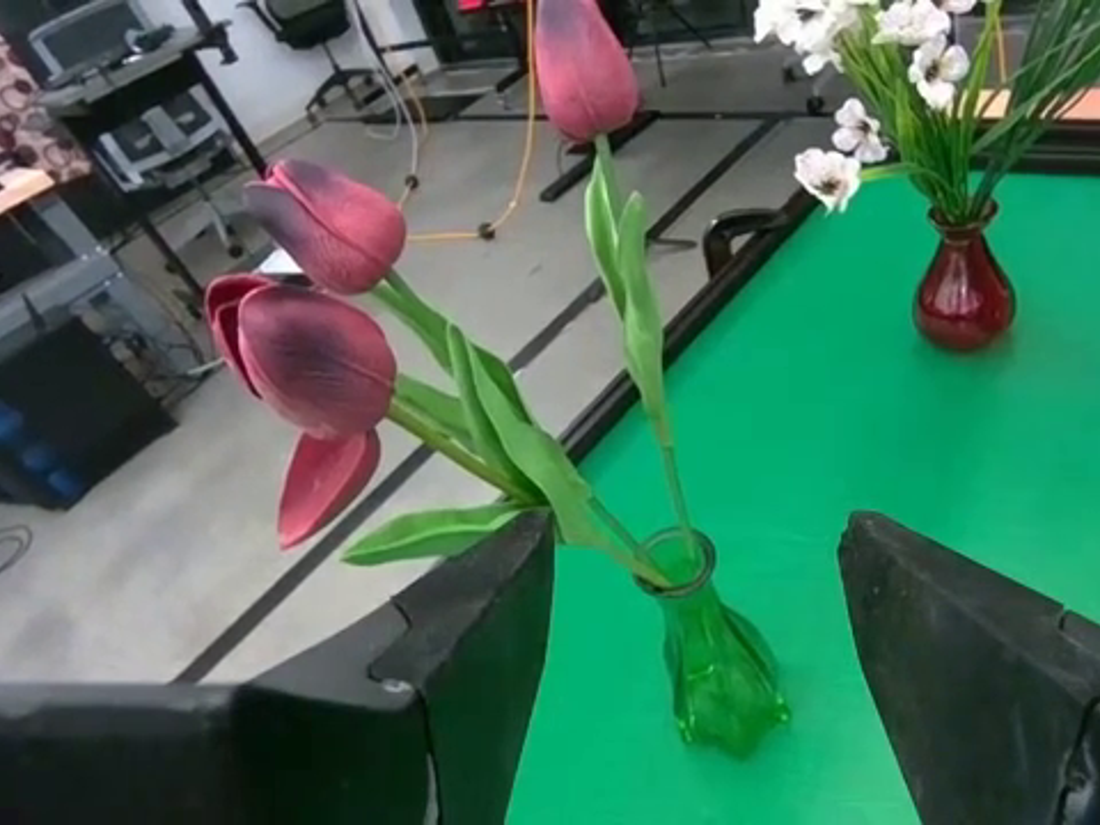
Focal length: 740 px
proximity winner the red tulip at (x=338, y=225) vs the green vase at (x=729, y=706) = red tulip
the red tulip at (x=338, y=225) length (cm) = 4.2
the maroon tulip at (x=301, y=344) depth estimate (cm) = 15.4
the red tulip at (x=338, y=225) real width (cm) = 2.9
